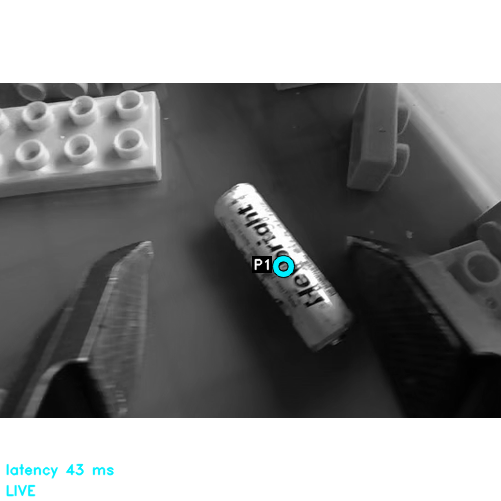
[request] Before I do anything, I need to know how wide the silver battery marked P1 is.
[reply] ~13 millimeters
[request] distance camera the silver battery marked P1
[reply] ~93 millimeters
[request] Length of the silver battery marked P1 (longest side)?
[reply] ~48 millimeters
